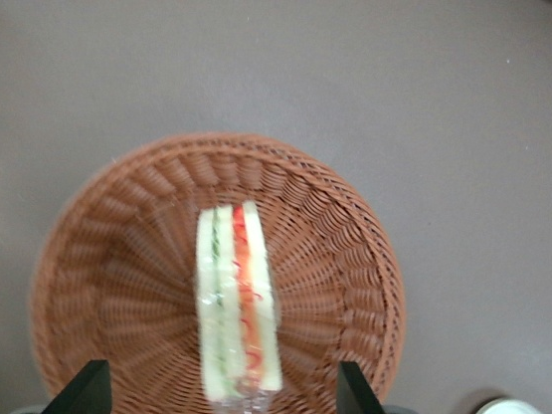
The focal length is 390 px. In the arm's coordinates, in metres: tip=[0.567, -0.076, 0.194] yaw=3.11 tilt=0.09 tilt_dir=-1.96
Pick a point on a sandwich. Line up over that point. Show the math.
Sandwich: at (236, 304)
Where the gripper would land: (231, 314)
Offset right in the image ≈ 0.003 m
Offset up in the image ≈ 0.006 m
Image right, in the arm's axes = (cos(yaw), sin(yaw)) = (cos(3.11), sin(3.11)) = (-1.000, 0.032)
Image up, in the arm's axes = (-sin(yaw), cos(yaw)) = (-0.032, -1.000)
Move = offset right × image right + offset up × image up = 0.003 × (-1.000, 0.032) + 0.006 × (-0.032, -1.000) = (-0.003, -0.006) m
Target = tip + move = (0.567, -0.076) + (-0.003, -0.006) = (0.564, -0.082) m
Length of the move = √((-0.003)² + (-0.006)²) = 0.007 m
Lined up to begin with (within 0.02 m)? 0.007 < 0.02, so yes
